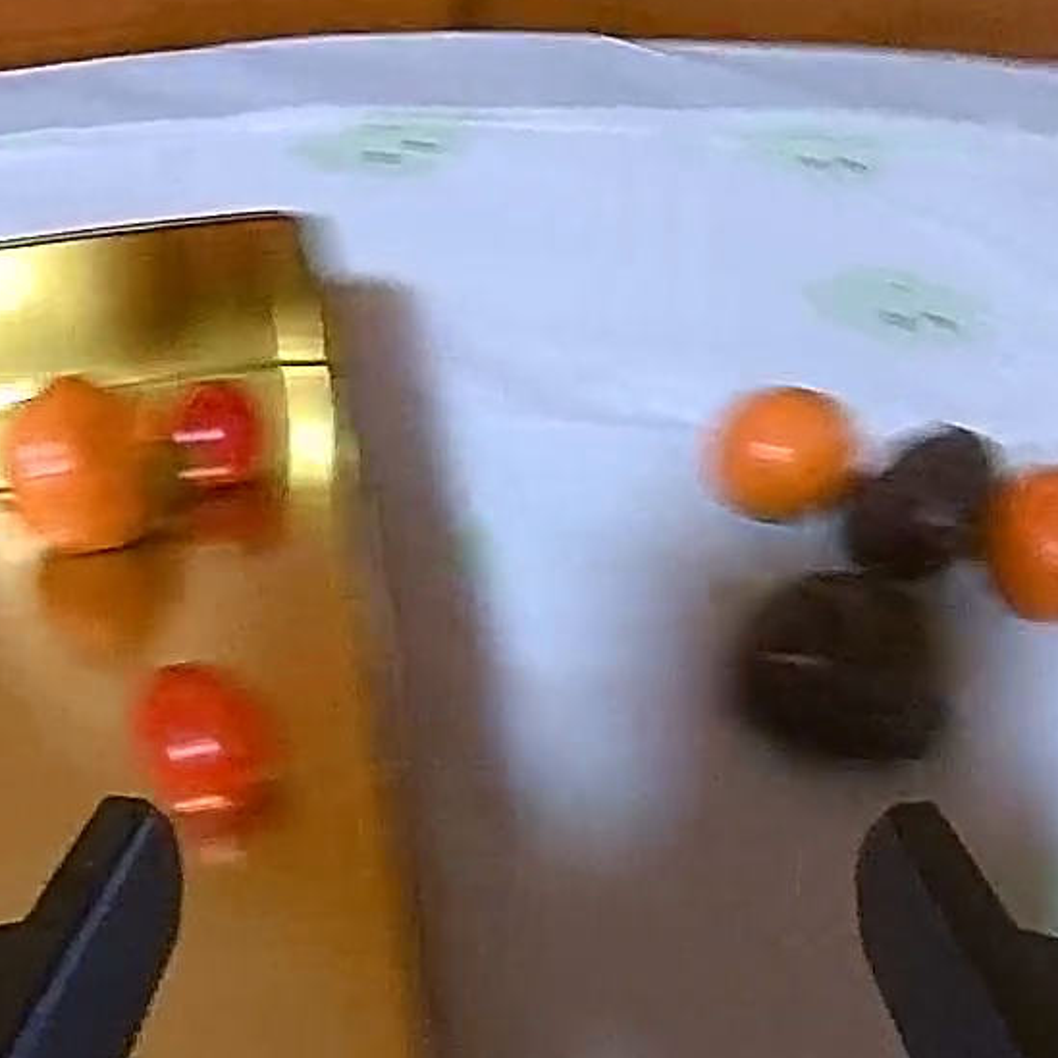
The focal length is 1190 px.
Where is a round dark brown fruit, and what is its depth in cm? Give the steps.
Location: (839, 654)
Edges: (842, 571), (842, 760)
Size in pixels = 760 - 571 = 189 px
True size: about 4.2 cm
Depth = focal length * true size / size in pixels = 1190 * 4.2 / 189 = 26.4 cm
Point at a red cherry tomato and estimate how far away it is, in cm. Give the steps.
Location: (209, 740)
Edges: (187, 663), (226, 818)
Size in pixels = sqrt((226 - 187)^2 + (818 - 663)^2) = 160 px
True size: about 3.2 cm
Depth = focal length * true size / size in pixels = 1190 * 3.2 / 160 = 23.8 cm
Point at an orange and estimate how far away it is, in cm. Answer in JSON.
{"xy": [1055, 532], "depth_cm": 26.8}
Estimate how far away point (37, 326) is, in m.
0.30
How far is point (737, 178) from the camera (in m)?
0.42
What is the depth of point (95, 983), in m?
0.09
